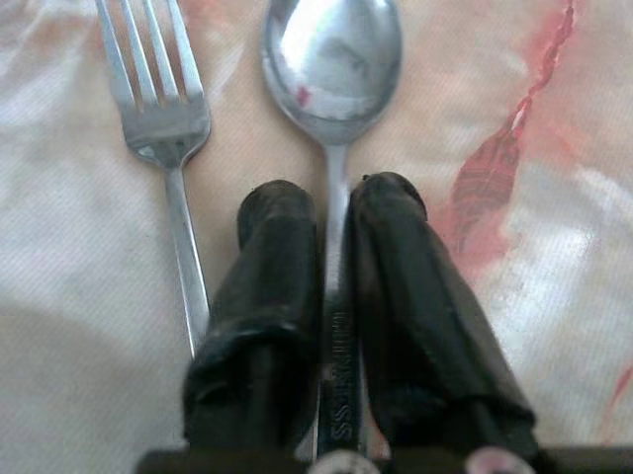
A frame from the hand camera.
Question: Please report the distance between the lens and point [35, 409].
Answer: Maybe 8.1cm.

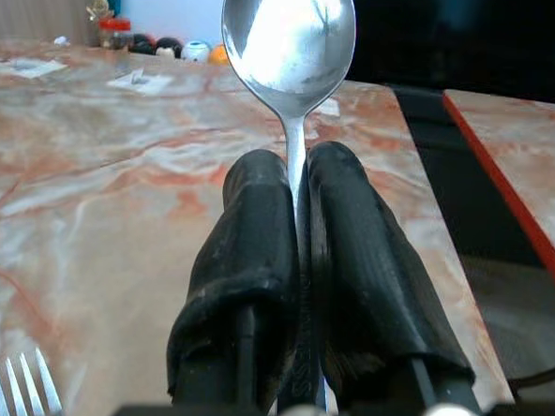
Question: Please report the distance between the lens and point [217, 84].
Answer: Maybe 67.5cm.

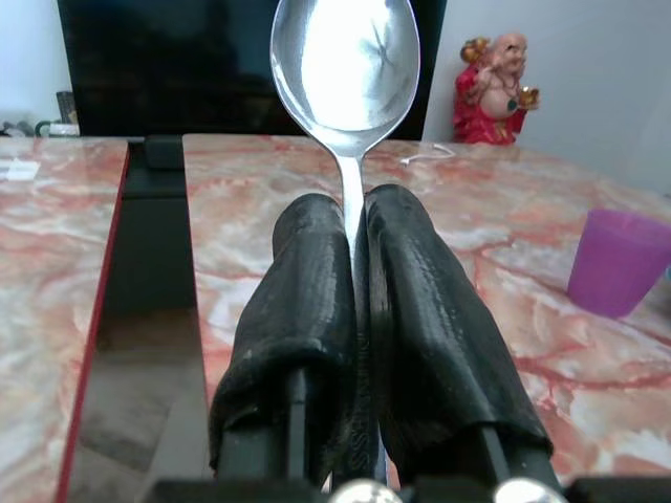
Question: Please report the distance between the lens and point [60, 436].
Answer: Maybe 22.1cm.

